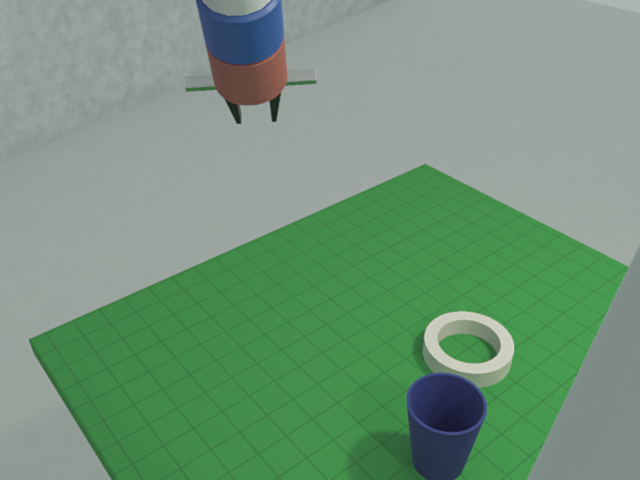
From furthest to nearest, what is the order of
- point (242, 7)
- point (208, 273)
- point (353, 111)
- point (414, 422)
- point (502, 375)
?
1. point (353, 111)
2. point (208, 273)
3. point (502, 375)
4. point (414, 422)
5. point (242, 7)

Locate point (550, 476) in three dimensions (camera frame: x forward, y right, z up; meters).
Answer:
(0.229, 0.081, -0.083)

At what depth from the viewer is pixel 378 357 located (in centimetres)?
80.5

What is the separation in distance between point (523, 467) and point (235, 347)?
1.191 ft

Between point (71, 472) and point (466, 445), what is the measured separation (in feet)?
4.561

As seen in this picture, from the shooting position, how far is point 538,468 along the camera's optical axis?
244 millimetres

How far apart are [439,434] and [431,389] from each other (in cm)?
7.0

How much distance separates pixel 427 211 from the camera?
1073mm

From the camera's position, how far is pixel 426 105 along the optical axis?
3.556m

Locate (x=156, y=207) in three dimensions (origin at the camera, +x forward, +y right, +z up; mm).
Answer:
(2741, -686, 136)

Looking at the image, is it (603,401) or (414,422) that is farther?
(414,422)

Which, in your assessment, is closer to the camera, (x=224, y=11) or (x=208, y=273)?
(x=224, y=11)

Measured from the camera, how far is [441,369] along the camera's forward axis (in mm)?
768

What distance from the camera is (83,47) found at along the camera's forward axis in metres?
3.223

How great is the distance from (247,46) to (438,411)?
412mm

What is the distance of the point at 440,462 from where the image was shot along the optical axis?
0.634 metres

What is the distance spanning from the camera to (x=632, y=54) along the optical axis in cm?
416.0

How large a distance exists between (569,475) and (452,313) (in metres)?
0.621

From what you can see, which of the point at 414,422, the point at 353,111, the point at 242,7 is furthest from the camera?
the point at 353,111

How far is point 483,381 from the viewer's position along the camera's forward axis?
757 millimetres

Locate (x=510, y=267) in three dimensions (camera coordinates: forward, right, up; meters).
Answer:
(0.948, 0.276, -0.040)

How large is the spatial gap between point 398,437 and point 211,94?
3.264 m

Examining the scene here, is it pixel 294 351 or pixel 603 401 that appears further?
pixel 294 351
